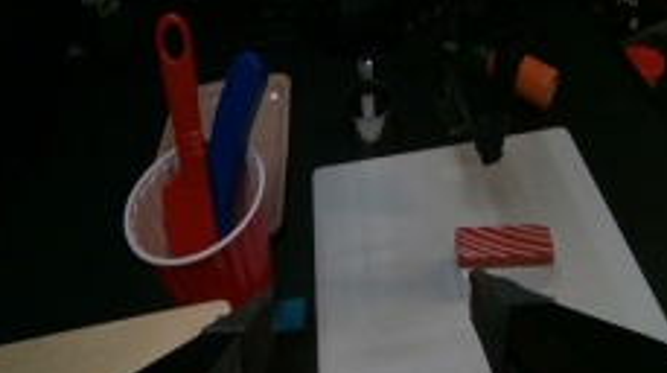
Along the viewing direction, how far away is the sushi, in centimetres? Roughly is fine. Say it as you would aloud.
Answer: Thirty-six centimetres.
What's the real length of the sushi, longest dimension, in centimetres? Roughly is fine. Say it as you would aloud.
Answer: Eight centimetres.
Please tell me the depth of the red cup as seen from the camera. [centimetres] Roughly is fine. Say it as you would aloud.
Answer: Thirty-two centimetres.
